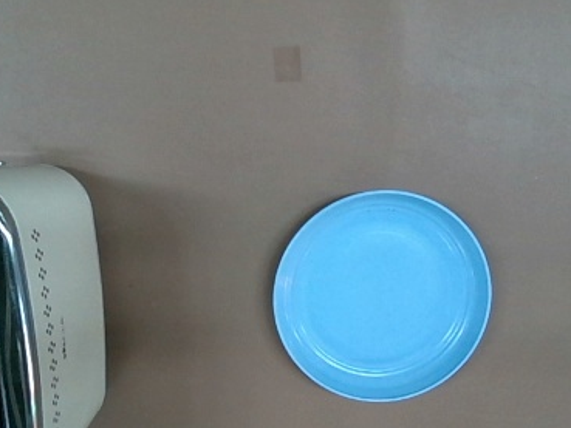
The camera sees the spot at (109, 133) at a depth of 0.539 metres.
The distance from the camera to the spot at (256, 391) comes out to 0.570 metres.
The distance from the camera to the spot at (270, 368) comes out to 0.568 metres.
